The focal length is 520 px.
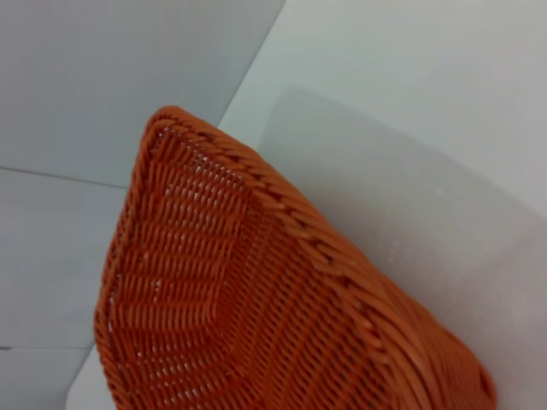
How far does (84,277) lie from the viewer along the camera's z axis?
25.46 inches

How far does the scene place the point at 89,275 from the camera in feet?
2.116

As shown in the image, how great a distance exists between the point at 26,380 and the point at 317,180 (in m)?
0.700

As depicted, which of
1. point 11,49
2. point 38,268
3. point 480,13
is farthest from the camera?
point 38,268

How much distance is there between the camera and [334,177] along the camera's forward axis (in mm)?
346

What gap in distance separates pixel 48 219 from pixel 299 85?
315 millimetres

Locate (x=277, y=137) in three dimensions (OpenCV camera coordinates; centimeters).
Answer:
(-0.2, -5.5, 41.0)

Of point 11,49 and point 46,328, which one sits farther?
point 46,328

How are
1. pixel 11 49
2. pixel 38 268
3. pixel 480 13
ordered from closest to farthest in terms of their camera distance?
pixel 480 13 < pixel 11 49 < pixel 38 268

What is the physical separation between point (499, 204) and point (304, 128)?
0.169 meters

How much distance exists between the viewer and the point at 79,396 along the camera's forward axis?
2.619 feet

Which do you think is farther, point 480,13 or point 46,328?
point 46,328

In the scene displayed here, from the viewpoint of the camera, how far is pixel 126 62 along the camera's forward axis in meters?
0.412

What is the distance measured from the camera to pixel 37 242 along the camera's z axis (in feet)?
1.868

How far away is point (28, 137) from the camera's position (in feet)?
1.459

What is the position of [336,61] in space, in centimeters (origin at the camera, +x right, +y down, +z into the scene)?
(4.0, -10.0, 36.1)

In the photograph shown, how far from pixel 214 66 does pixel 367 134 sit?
172 millimetres

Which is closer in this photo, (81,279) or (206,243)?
(206,243)

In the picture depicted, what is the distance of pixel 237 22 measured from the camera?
0.409 meters

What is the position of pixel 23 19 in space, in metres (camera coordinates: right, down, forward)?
(-0.179, -0.131, 0.366)

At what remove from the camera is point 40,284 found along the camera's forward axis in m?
0.636

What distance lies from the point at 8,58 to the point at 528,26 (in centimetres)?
34.8

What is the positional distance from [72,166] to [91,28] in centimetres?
14.6
